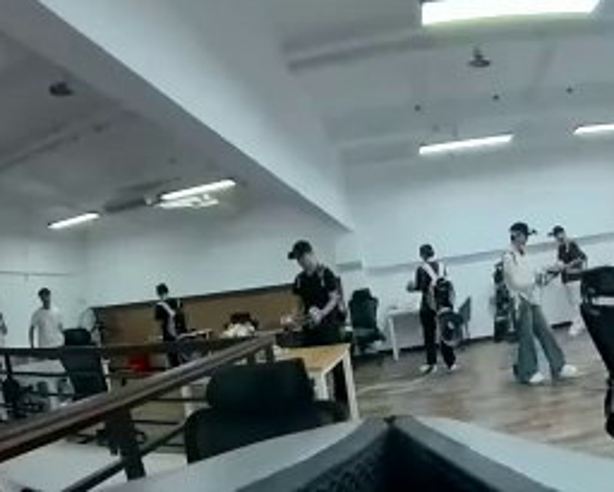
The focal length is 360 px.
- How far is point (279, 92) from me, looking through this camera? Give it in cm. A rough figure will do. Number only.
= 310
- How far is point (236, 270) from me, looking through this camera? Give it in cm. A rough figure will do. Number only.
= 607
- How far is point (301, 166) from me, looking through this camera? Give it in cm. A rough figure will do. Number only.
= 348
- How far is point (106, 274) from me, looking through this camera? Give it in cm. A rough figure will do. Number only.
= 654
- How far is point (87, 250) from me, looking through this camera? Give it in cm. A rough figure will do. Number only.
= 666
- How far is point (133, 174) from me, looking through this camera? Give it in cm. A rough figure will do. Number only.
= 529
